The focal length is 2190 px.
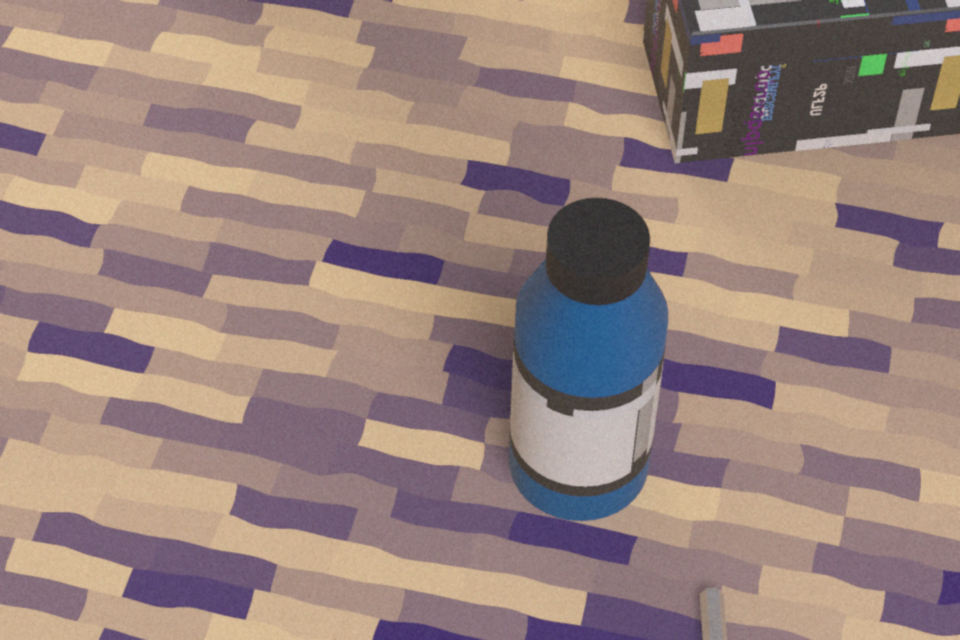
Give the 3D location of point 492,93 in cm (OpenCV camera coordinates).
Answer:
(0.5, -8.6, 82.7)

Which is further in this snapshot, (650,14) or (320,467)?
(650,14)

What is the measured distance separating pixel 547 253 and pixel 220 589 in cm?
15.9

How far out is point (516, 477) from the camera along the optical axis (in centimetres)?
71.7

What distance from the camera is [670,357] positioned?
0.754 metres

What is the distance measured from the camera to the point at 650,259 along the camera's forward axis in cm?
78.0

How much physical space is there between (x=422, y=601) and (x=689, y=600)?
8.5cm

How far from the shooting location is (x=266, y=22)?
84.8 centimetres

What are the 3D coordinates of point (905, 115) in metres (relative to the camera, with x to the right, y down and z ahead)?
(0.156, -0.075, 0.804)

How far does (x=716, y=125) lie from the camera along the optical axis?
793 millimetres

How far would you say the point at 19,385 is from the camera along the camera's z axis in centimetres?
74.3

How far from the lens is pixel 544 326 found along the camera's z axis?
647 millimetres

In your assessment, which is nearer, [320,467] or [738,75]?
[320,467]

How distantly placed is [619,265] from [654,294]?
28mm

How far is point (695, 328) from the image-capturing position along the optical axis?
761 millimetres

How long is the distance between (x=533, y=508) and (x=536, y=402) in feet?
0.190

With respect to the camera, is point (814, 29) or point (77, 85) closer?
point (814, 29)
